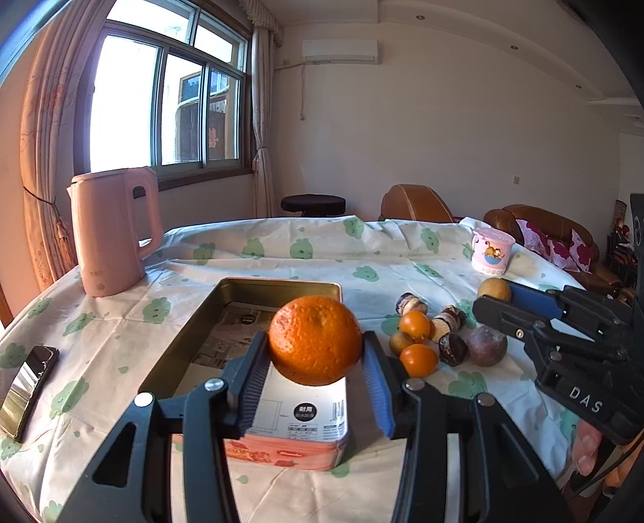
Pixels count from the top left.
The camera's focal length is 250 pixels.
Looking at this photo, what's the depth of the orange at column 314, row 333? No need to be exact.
around 10 cm
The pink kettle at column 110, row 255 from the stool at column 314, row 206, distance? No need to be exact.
around 187 cm
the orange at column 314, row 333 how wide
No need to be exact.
around 4 cm
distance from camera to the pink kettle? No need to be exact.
around 31 cm
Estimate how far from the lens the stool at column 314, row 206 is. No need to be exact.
around 206 cm
